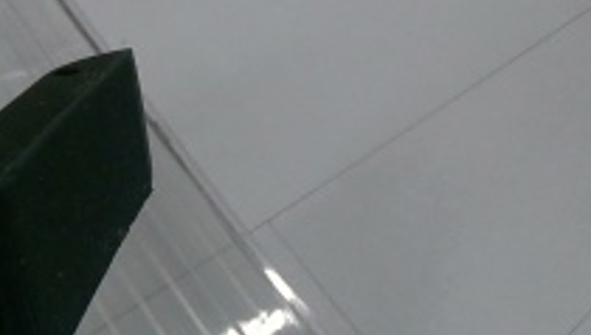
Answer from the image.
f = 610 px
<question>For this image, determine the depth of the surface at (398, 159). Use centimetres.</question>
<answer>22.7 cm</answer>
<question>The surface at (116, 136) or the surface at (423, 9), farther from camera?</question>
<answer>the surface at (423, 9)</answer>
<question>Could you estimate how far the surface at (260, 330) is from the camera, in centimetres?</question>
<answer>19.2 cm</answer>
